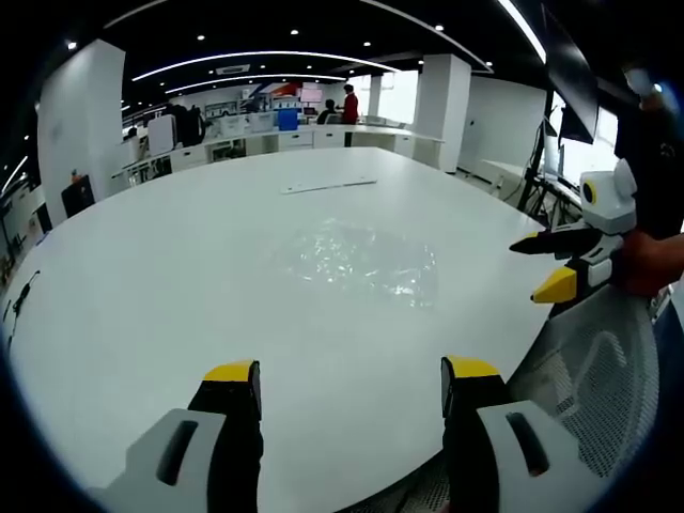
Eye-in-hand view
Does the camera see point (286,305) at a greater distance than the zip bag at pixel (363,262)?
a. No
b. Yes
a. No
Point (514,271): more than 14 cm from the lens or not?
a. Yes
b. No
a. Yes
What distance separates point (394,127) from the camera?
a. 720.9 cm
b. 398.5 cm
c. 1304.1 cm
b. 398.5 cm
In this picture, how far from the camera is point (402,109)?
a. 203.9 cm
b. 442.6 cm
b. 442.6 cm
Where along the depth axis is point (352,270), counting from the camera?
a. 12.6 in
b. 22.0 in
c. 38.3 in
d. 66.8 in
a. 12.6 in
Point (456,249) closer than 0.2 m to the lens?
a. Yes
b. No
b. No
